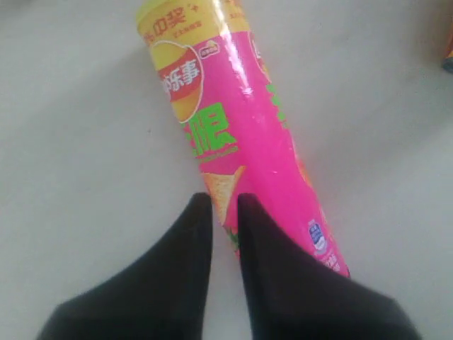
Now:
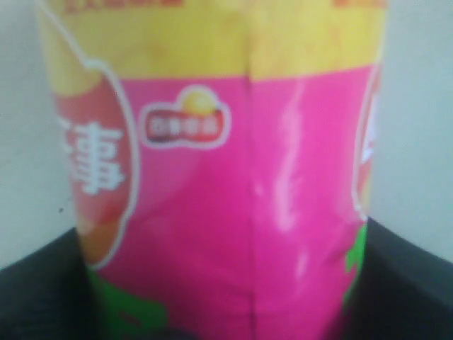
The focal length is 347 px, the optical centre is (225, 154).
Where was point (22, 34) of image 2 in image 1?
[144, 64]
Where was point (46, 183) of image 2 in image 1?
[145, 131]
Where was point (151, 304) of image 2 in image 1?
on the gripper
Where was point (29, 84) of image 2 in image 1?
[144, 85]
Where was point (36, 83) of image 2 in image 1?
[147, 85]
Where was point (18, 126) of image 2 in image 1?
[136, 104]
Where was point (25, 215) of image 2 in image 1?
[133, 147]
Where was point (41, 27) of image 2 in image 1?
[152, 62]
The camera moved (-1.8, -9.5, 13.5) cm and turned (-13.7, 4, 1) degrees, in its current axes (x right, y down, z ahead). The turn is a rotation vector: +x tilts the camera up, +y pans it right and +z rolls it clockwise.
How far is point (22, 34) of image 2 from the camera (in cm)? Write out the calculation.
In image 1: (144, 64)
Lens distortion: small
Corrected for the turn = (144, 64) rotated by (13.7, -4, -1) degrees = (106, -34)
Disparity in x = 106 − 22 = 84 px
Pixels from centre = 106 − 225 = -119 px
Depth = (focal length × move right − pixels from centre × move ahead) ÷ disparity = (347 × (-1.8) − (-119) × 13.5) ÷ 84 = (-624.6 − (-1606.5)) ÷ 84 = 981.9 ÷ 84 = 11.7 cm
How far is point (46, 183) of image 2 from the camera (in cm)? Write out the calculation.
In image 1: (145, 131)
Lens distortion: small
Corrected for the turn = (145, 131) rotated by (13.7, -4, -1) degrees = (113, 45)
Disparity in y = 45 − 183 = -138 px
Pixels from centre = 45 − 154 = -109 px
Depth = (focal length × move down − pixels from centre × move ahead) ÷ disparity = (347 × (-9.5) − (-109) × 13.5) ÷ (-138) = (-3296.5 − (-1471.5)) ÷ (-138) = -1825 ÷ (-138) = 13.2 cm
